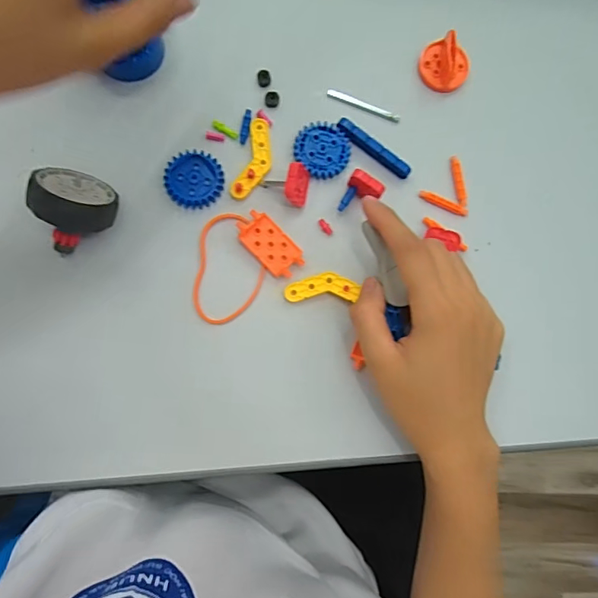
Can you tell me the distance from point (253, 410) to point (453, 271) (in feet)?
0.527

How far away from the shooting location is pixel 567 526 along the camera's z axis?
97.1 centimetres

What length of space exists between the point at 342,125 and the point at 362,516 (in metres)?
0.599

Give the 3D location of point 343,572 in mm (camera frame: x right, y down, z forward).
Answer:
(39, 237, 401)

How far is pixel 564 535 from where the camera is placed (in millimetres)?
974

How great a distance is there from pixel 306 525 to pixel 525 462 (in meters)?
0.775

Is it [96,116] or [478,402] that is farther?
[96,116]

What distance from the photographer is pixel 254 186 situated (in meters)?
0.324

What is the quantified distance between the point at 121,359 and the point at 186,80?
0.653 ft

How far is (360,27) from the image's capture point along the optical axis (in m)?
0.354

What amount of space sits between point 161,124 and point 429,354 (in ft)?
0.772

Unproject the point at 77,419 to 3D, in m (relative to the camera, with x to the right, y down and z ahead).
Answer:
(-0.150, 0.082, 0.323)

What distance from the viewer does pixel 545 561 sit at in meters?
0.913

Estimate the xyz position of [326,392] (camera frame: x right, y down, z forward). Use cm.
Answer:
(1.9, 6.5, 32.0)

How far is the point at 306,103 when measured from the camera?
0.339 metres

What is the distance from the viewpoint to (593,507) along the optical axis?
979mm

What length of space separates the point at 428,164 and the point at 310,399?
0.189 m

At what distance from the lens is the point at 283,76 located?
339 millimetres

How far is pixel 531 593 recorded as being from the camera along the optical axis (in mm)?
907

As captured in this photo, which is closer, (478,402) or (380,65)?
(478,402)
